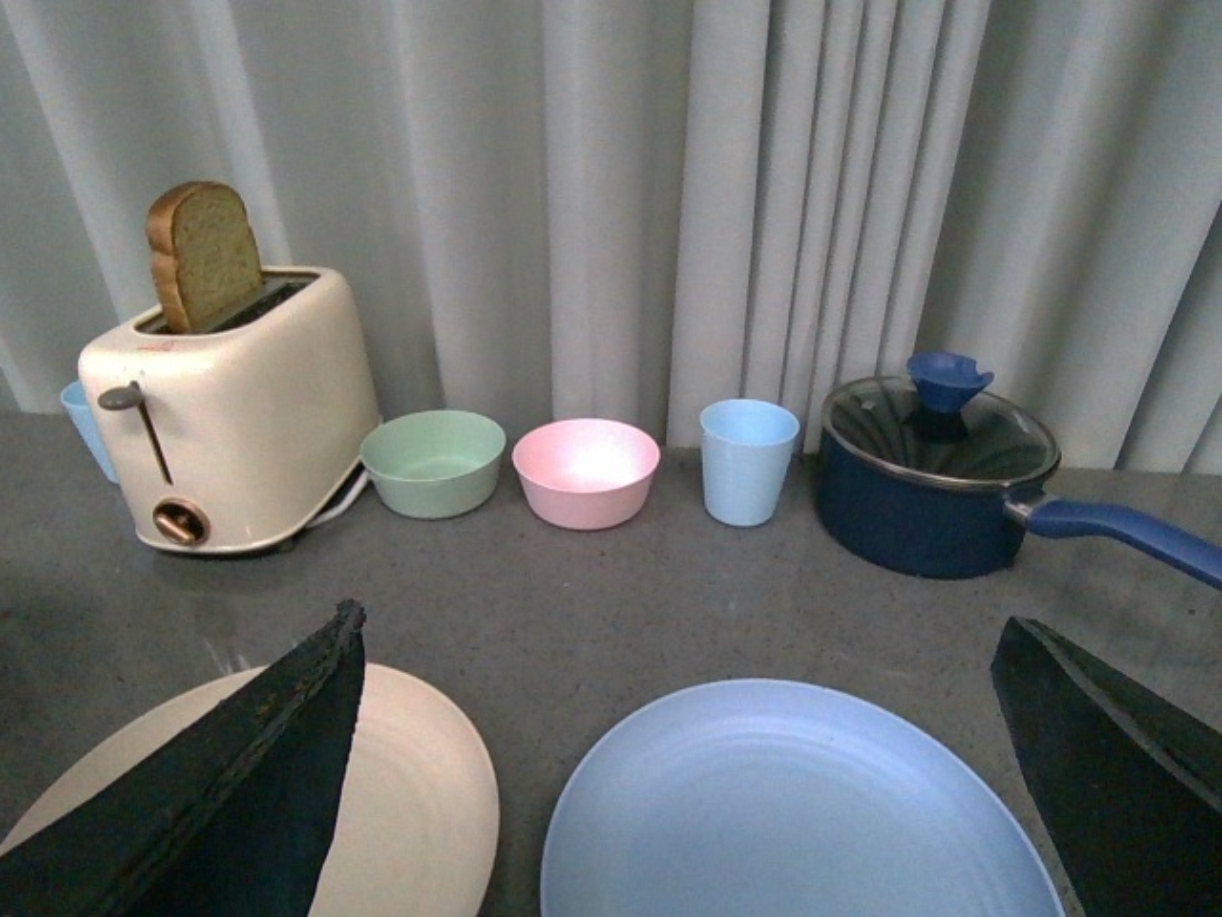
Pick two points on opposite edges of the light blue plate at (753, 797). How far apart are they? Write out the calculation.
Real span ≈ 20.9 cm
Edge pixels: (560, 798), (997, 798)
Span in the image = 997 - 560 = 437 px
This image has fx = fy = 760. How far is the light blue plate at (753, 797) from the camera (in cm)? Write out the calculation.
Distance = focal length × real span / span in the image = 760 × 20.9 / 437 = 36.3 cm
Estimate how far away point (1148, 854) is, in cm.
7.6
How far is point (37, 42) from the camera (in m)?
0.557
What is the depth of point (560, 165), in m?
0.581
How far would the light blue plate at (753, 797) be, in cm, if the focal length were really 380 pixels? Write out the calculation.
Distance = focal length × real span / span in the image = 380 × 20.9 / 437 = 18.2 cm
